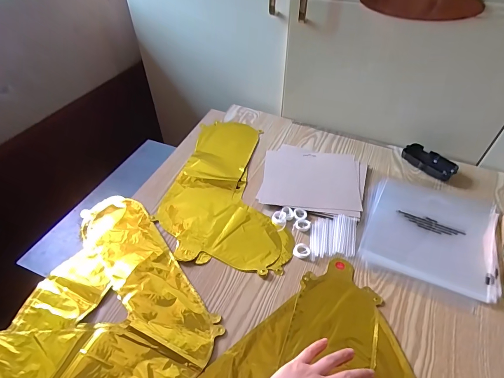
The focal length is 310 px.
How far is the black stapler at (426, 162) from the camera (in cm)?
66.6
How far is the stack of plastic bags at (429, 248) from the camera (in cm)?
55.9
